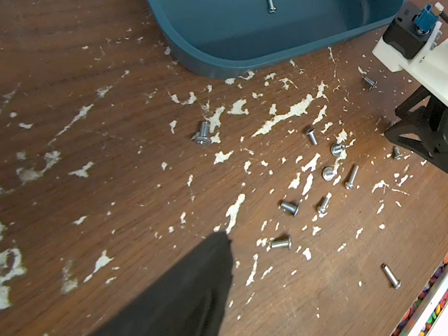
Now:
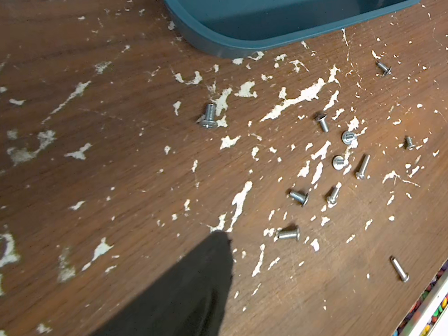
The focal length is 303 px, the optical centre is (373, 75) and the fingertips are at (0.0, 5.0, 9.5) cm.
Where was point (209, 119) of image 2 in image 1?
[203, 136]
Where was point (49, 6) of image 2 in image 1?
[56, 37]
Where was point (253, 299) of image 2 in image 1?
[248, 307]
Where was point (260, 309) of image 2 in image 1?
[254, 318]
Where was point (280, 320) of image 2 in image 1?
[274, 328]
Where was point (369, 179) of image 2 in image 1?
[359, 189]
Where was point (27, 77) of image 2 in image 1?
[35, 102]
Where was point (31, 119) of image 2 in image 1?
[38, 141]
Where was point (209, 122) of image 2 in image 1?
[203, 138]
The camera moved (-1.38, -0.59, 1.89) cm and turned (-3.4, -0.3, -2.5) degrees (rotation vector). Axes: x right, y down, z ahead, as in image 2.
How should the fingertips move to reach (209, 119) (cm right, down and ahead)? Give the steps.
In image 1: (203, 136)
Lens distortion: small
With the camera's turn undone = (203, 136) rotated by (3.4, 0.3, 2.5) degrees = (205, 110)
Disparity in y = 110 - 119 = -9 px, too small to triangulate
Estimated depth ≈ 22.4 cm
Right of the camera ≈ -12.2 cm
Down from the camera ≈ 3.1 cm
Offset = (right, down, depth) - fingertips = (-12.2, 3.1, 22.4) - (0.0, 5.0, 9.5) = (-12.2, -1.9, 12.9) cm
Between the fingers? no
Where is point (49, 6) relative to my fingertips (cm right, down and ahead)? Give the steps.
In image 1: (56, 37)
Lens distortion: small
With the camera's turn undone = (56, 37) rotated by (3.4, 0.3, 2.5) degrees = (58, 5)
Disparity in x = 58 - 49 = 9 px, too small to triangulate
Estimated depth ≈ 19.4 cm
Right of the camera ≈ -20.9 cm
Down from the camera ≈ -4.2 cm
Offset = (right, down, depth) - fingertips = (-20.9, -4.2, 19.4) - (0.0, 5.0, 9.5) = (-20.9, -9.2, 9.9) cm
Between the fingers? no
